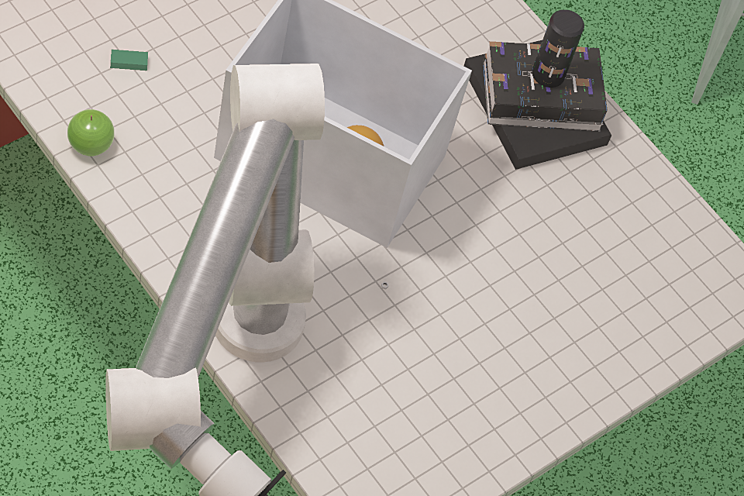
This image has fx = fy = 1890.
depth at the can at pixel [557, 48]:
2.86 m
the block at pixel [129, 60] distance from the book at pixel [537, 98]:
0.64 m
point [246, 298] camera depth:
2.57 m
the block at pixel [129, 60] depth from viewpoint:
2.94 m
d_depth(the book at pixel [537, 98], point [311, 87]):
0.49 m
measured depth of point [218, 240]:
2.39 m
distance point [335, 154] to the can at pixel [557, 48]:
0.40 m
